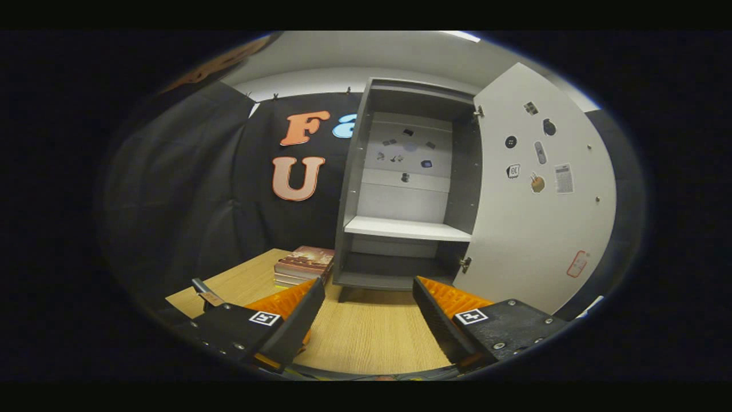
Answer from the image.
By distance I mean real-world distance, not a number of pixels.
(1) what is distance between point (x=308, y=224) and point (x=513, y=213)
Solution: Around 96.5 centimeters, point to point.
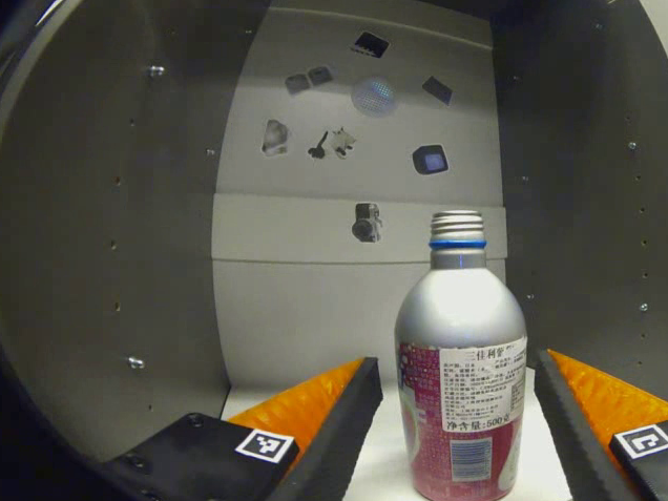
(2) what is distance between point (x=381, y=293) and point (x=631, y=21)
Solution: Around 41.1 centimeters, point to point.
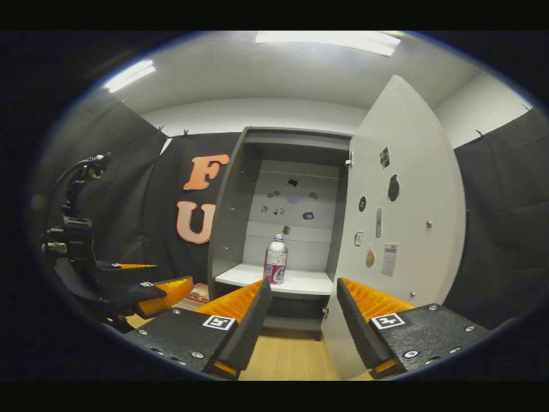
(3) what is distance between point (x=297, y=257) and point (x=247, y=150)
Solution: Around 57.8 centimeters, point to point.
